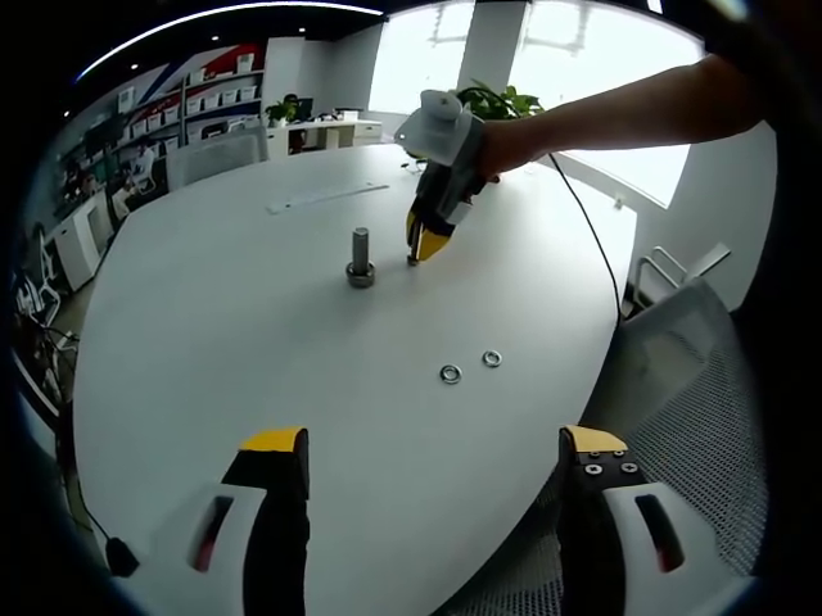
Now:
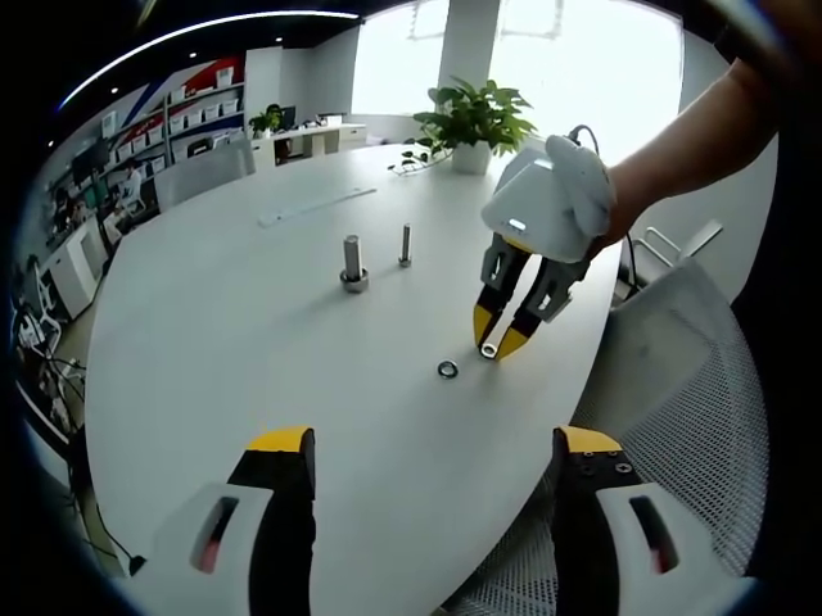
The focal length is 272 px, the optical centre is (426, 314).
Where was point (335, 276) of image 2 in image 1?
[341, 269]
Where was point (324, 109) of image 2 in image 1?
[341, 104]
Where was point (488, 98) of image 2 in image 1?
[507, 103]
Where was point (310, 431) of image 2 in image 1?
[304, 431]
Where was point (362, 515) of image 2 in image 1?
[354, 517]
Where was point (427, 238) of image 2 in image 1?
hidden
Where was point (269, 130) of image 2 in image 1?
[284, 119]
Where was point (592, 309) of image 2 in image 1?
[597, 322]
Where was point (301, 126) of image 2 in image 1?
[317, 118]
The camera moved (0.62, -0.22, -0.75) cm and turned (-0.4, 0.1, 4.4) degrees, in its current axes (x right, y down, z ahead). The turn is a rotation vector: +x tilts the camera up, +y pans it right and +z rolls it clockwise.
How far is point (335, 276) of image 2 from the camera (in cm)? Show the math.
Match in image 1: (341, 269)
Lens distortion: small
Without the rotation = (341, 269) rotated by (0.4, -0.1, -4.4) degrees = (337, 274)
Shift in x = 337 - 335 = 2 px, too small to triangulate
Estimated depth ≈ 33.8 cm
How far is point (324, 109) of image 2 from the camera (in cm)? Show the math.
Match in image 1: (341, 104)
Lens distortion: too large to triangulate
Estimated depth ≈ 318.5 cm
